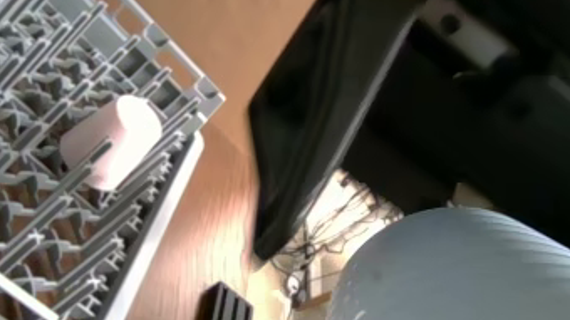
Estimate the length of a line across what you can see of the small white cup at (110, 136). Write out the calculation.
Actual size ≈ 6.5 cm
Edges: (90, 116), (137, 163)
Apparent size = √((137 − 90)² + (163 − 116)²) = 66 px
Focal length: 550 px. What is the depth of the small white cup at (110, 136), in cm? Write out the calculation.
Distance = focal length × actual size / apparent size = 550 × 6.5 / 66 = 54.2 cm
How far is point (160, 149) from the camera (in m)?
0.63
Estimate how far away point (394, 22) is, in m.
0.13
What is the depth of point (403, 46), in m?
0.16
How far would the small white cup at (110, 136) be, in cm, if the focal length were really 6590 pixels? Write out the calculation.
Distance = focal length × actual size / apparent size = 6590 × 6.5 / 66 = 649.0 cm
